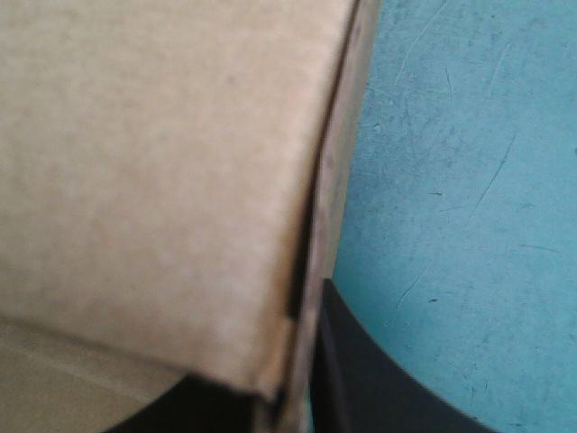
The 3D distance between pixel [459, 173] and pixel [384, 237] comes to 0.052 m.
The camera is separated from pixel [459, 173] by 0.236 m.
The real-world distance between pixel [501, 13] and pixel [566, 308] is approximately 0.156 m.
